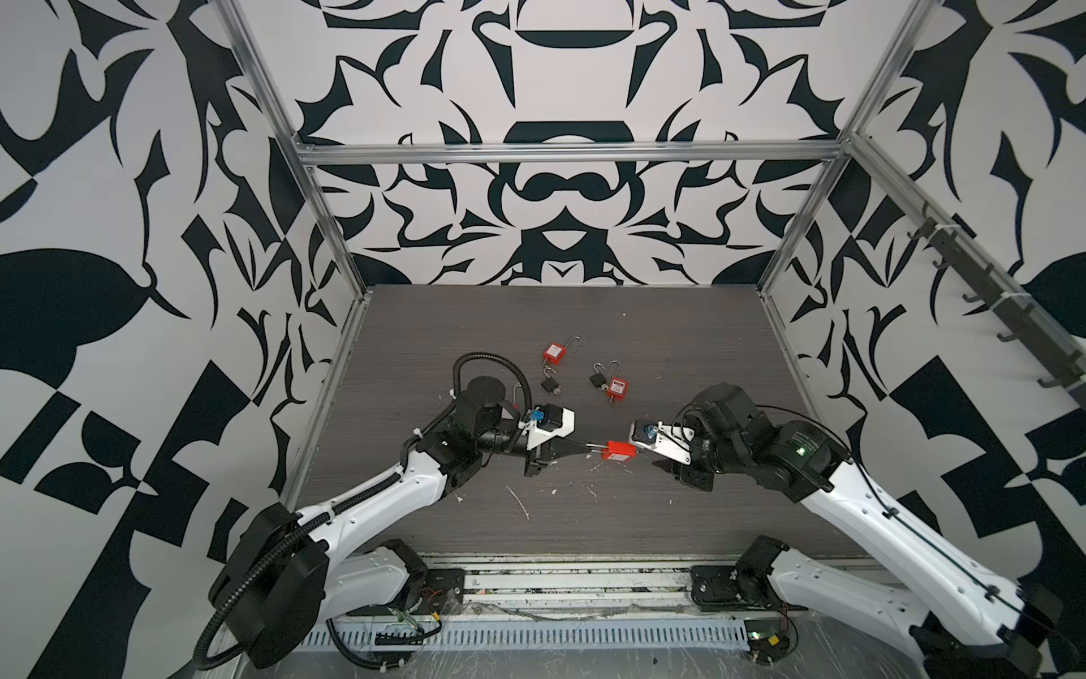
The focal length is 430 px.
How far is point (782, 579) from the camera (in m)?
0.62
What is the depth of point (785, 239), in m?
1.15
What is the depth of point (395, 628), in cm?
74.1
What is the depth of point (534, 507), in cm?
85.3
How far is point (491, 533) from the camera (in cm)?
82.6
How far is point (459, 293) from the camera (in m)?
1.26
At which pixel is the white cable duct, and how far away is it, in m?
(576, 633), 0.718 m
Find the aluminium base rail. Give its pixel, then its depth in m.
(560, 584), 0.776 m
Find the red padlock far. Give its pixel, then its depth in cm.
(554, 352), 108.1 cm
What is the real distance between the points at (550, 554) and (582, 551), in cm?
6.2
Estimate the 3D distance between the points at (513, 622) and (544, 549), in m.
0.13
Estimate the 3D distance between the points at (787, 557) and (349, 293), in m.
1.21
